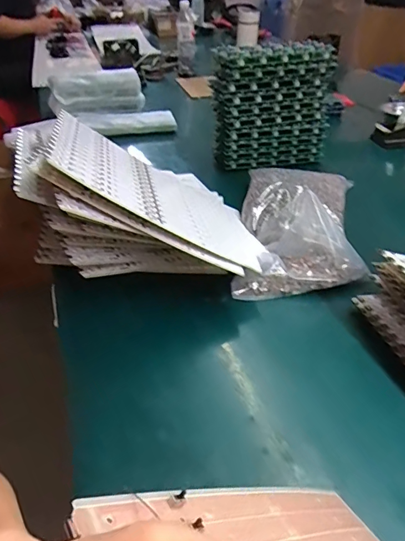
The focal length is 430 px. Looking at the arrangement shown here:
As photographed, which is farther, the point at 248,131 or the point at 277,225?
the point at 248,131

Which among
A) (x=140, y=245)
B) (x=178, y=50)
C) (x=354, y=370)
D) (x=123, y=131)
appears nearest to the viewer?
(x=354, y=370)

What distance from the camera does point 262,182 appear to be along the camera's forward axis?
764mm

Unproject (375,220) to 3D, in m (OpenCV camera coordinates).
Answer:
(0.506, -0.145, 1.262)

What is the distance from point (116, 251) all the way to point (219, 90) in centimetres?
44.9

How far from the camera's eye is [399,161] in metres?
1.19

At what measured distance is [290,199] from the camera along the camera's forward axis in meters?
0.70

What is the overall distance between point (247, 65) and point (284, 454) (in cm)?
69.8

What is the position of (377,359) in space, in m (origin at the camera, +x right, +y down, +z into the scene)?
(0.212, 0.108, 0.523)

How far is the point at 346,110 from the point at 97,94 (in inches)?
28.60

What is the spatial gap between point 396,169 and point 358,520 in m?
1.05

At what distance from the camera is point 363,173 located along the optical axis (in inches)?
47.58

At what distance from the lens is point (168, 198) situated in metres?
0.62

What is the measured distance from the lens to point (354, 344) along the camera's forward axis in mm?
546

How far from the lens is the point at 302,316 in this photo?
589 millimetres

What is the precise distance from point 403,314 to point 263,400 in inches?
8.31

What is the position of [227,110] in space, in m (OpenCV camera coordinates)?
(0.050, -0.323, 0.869)

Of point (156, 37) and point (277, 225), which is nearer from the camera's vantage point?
point (277, 225)

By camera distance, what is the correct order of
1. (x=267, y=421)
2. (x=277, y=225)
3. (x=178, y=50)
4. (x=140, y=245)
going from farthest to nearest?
(x=178, y=50), (x=277, y=225), (x=140, y=245), (x=267, y=421)

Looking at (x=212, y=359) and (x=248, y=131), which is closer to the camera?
(x=212, y=359)

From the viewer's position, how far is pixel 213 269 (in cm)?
66.9

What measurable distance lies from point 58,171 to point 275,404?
0.35 m

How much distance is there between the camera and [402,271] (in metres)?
0.49
